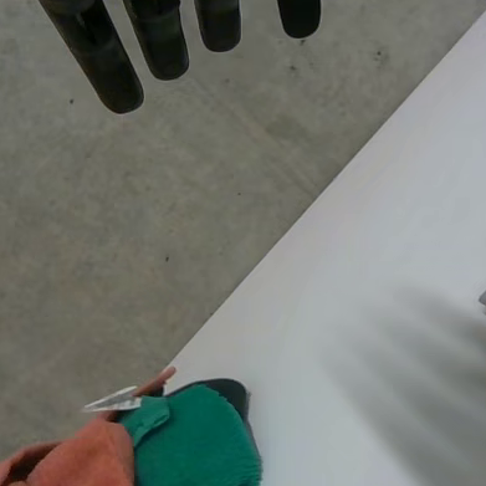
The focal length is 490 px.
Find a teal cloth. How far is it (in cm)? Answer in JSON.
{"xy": [195, 456], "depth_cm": 33.9}
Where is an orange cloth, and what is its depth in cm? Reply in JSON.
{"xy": [80, 475], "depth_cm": 31.8}
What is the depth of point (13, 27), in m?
0.56
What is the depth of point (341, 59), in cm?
70.1
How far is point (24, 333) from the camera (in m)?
0.61
